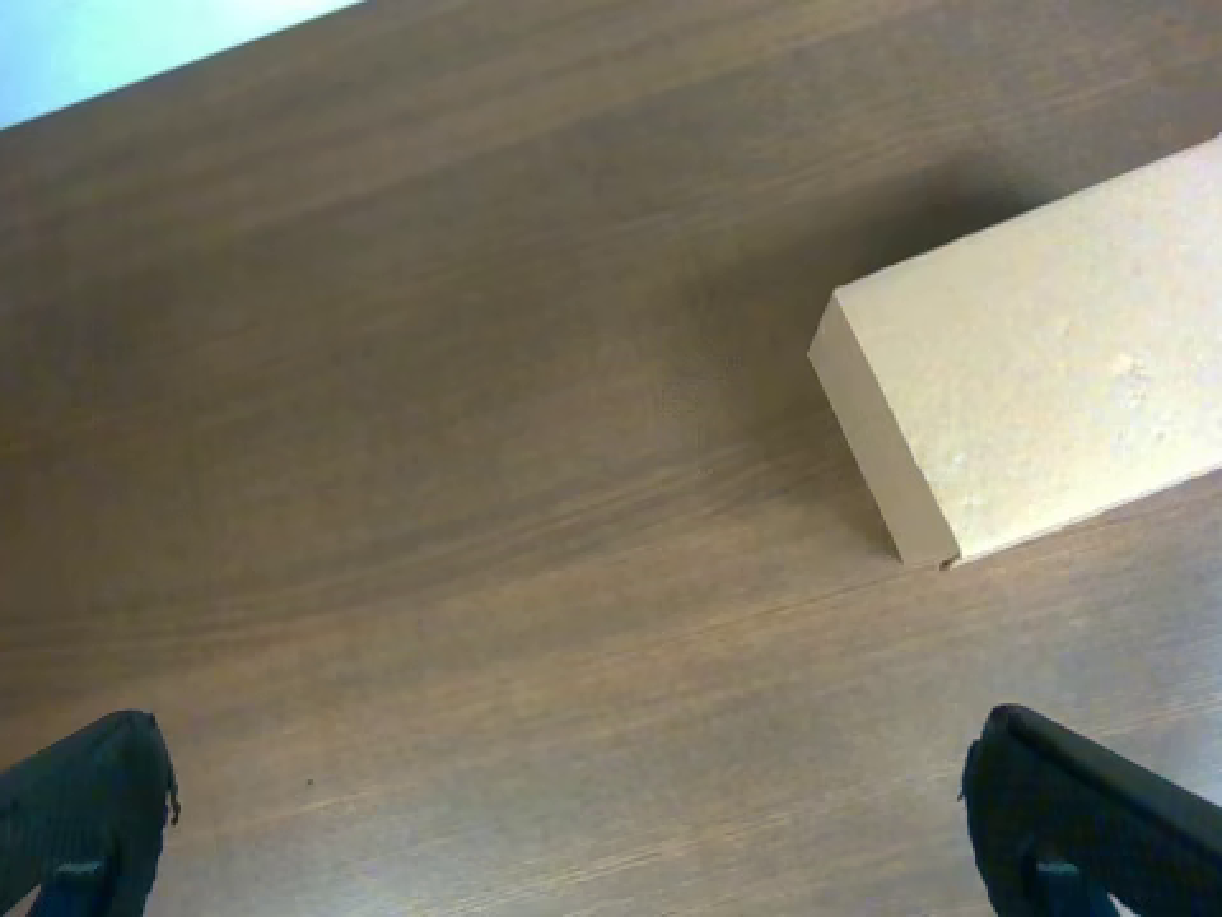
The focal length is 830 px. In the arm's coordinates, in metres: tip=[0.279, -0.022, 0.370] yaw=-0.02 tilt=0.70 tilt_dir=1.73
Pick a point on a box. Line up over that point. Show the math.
Box: pixel (1121, 342)
Spot straight below the gripper: (680, 673)
Gap right in the picture ≈ 0.200 m
Gap up in the picture ≈ 0.146 m
Picture right, in the arm's axes = (cos(yaw), sin(yaw)) = (cos(-0.02), sin(-0.02)) = (1.000, -0.020)
Picture up, in the arm's axes = (-sin(yaw), cos(yaw)) = (0.020, 1.000)
Move = gap right × picture right + gap up × picture up = 0.200 × (1.000, -0.020) + 0.146 × (0.020, 1.000) = (0.203, 0.142) m
Goal = tip + move = (0.279, -0.022) + (0.203, 0.142) = (0.482, 0.120) m
Length of the move = √(0.203² + 0.142²) = 0.248 m
Already lined up (within 0.02 m)? 0.248 ≥ 0.02, so no
